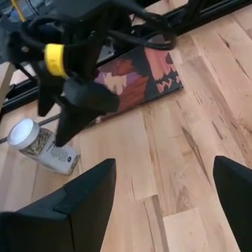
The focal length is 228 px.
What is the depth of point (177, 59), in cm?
43.8
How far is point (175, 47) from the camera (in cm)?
45.9
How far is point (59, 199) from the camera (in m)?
0.065
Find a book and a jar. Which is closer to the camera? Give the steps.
Book: at (131, 77), depth ≈ 44.2 cm
Jar: at (45, 144), depth ≈ 32.6 cm
Comparison: 32.6 < 44.2
Closer to the camera: jar
